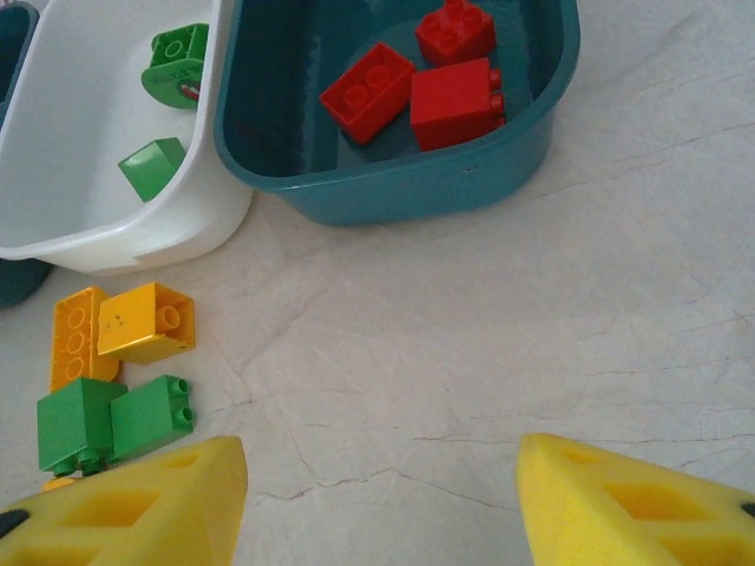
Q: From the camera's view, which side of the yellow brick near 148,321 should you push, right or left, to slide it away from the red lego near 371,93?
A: right
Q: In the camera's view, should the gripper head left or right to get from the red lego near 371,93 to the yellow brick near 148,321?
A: left
